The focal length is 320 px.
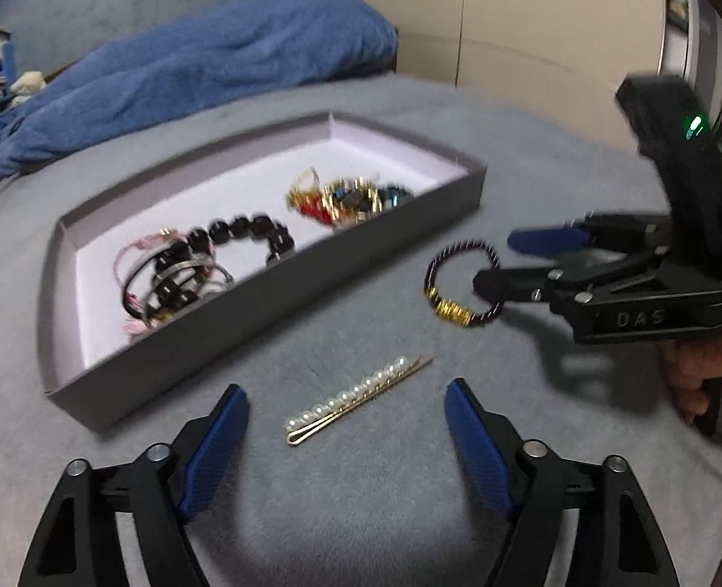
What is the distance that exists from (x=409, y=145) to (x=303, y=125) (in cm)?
11.3

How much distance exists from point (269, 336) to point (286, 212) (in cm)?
10.6

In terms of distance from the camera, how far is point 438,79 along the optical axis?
1.305 meters

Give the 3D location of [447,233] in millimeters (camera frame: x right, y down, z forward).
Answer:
(58, -40, 204)

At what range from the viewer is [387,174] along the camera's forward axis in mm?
261

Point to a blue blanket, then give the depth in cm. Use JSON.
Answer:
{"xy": [193, 79], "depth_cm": 60.3}

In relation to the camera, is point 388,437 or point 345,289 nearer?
point 388,437

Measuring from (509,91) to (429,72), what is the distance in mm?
476

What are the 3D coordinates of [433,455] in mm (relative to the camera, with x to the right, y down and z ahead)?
(27, 59, 103)

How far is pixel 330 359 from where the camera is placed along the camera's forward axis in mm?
132

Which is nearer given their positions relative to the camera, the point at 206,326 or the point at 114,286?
the point at 206,326

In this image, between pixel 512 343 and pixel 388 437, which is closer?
pixel 388 437

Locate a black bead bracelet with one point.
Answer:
(244,233)

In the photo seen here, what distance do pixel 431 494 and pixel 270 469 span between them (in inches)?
2.26

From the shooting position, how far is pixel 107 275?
16.4 cm

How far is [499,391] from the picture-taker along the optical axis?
12.2cm

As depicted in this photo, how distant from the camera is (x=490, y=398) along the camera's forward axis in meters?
0.120

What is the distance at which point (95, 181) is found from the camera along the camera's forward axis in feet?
1.003

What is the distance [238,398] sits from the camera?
0.103 metres

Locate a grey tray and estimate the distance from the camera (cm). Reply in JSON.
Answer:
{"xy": [265, 320], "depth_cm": 13.5}

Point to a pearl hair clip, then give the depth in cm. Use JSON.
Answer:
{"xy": [356, 400], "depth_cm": 11.7}
